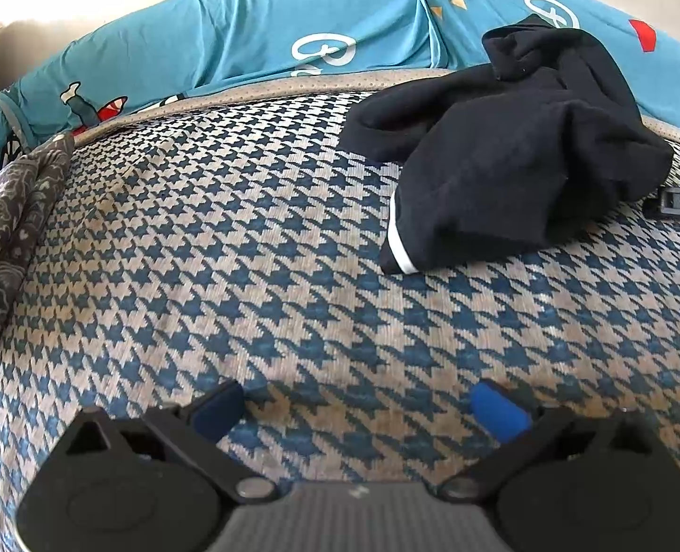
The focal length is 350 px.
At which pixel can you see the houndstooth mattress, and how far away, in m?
(238,269), 0.201 m

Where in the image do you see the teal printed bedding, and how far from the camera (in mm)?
(303, 34), 354 mm

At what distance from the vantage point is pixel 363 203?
0.23 m

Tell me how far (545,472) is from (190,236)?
0.23 metres

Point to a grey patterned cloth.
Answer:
[7, 222]

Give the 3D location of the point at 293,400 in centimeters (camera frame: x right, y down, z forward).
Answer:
(-2.1, 5.4, 14.5)

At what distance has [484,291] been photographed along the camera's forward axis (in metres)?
0.18

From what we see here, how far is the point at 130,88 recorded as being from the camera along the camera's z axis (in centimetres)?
38.7

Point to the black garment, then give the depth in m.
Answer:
(515, 151), 0.156 m

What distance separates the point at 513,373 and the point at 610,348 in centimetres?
6.3

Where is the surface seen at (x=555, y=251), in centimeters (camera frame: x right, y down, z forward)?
(13.4, -1.7, 19.0)

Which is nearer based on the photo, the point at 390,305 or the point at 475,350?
the point at 475,350

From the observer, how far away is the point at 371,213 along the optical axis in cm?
22.1

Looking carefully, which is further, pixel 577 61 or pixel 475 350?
pixel 577 61

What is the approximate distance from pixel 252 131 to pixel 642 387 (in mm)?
362

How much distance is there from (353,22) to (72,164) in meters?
0.40

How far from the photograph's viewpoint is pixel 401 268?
176 millimetres

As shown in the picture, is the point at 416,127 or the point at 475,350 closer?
the point at 475,350

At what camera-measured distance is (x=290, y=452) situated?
0.13m

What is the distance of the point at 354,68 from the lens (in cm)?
37.0

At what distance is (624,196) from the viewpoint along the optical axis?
17.6cm
